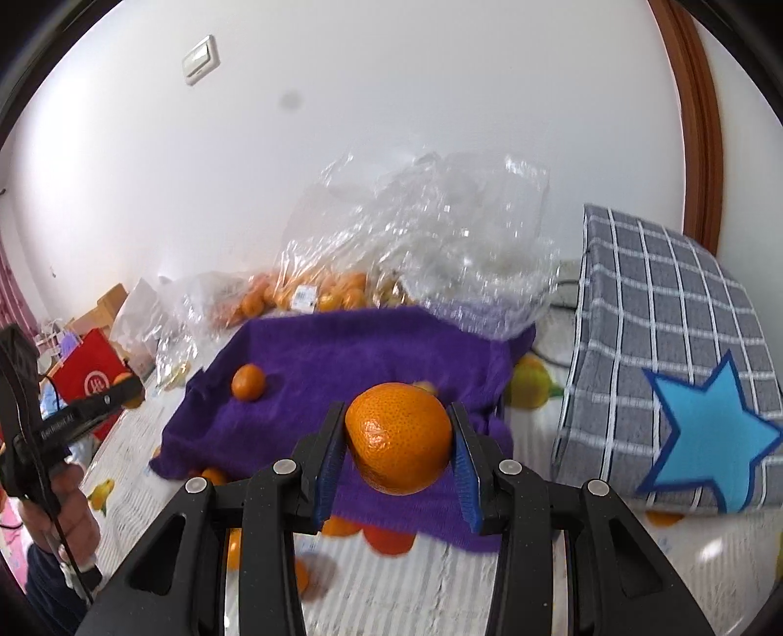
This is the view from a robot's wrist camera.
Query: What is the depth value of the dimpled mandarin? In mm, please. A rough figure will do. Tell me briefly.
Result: Around 91 mm.
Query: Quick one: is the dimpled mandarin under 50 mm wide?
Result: Yes
